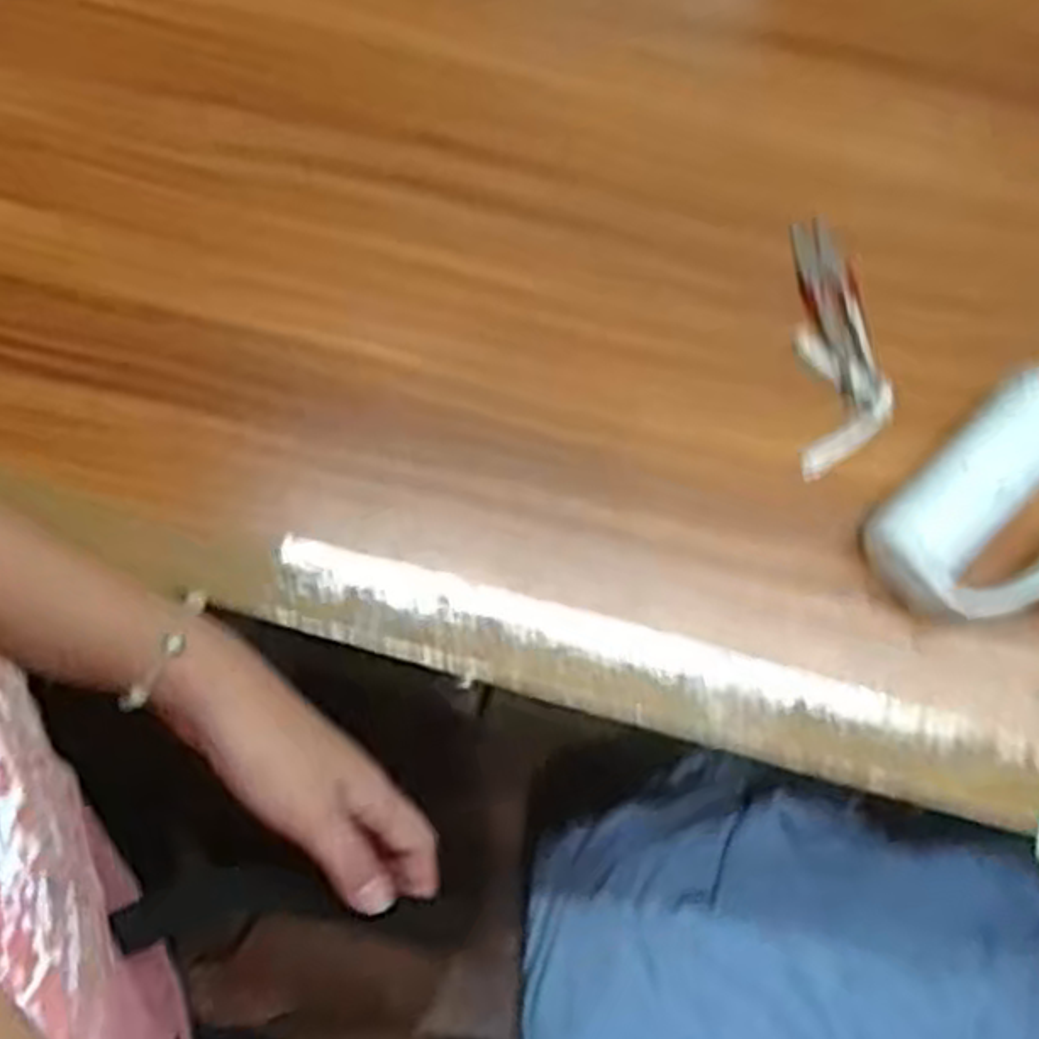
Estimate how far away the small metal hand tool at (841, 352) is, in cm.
56.4
